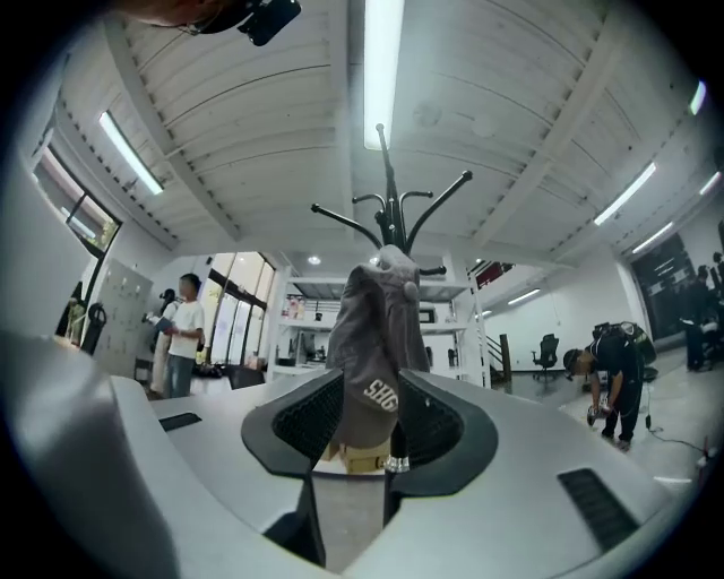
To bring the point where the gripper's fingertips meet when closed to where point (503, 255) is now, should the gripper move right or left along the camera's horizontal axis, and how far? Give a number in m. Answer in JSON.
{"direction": "right", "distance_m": 2.248}

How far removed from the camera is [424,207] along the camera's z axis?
1.938 m

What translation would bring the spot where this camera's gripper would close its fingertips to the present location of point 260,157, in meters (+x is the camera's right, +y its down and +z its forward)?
(-1.070, -1.355, 1.165)

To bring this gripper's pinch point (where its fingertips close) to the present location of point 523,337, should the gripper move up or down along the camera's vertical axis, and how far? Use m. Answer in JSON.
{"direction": "down", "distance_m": 1.231}

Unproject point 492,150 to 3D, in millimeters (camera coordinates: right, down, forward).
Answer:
(1163, -1309, 1135)

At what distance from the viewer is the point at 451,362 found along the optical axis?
1.773 meters

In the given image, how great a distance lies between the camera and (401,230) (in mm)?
366

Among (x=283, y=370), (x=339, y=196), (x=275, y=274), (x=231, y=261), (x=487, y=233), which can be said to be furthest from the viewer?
(x=275, y=274)

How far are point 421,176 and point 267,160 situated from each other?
157.7 centimetres

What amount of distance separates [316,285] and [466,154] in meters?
1.964

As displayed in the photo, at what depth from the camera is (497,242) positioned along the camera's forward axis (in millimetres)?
2416

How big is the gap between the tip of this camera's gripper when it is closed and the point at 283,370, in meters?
1.482

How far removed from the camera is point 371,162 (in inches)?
56.11

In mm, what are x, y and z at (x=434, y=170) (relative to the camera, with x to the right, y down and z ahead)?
(656, -1197, 1453)

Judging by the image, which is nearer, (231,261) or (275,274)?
(231,261)

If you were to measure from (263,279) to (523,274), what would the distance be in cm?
767.9

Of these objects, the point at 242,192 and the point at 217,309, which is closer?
the point at 242,192

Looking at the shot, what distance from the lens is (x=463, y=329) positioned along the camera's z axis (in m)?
1.619

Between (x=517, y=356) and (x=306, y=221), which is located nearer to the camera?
(x=306, y=221)

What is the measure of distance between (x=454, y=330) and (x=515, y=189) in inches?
69.45

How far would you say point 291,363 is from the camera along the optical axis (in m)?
1.378

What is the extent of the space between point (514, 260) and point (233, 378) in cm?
417.5

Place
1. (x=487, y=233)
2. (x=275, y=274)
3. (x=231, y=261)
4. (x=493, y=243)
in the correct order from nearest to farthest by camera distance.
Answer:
1. (x=487, y=233)
2. (x=493, y=243)
3. (x=231, y=261)
4. (x=275, y=274)

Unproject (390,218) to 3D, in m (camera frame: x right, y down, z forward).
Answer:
(0.049, -0.163, 0.378)

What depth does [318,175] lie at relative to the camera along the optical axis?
5.075 ft

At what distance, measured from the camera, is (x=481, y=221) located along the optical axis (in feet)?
6.700

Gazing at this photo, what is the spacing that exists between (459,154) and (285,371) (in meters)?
2.483
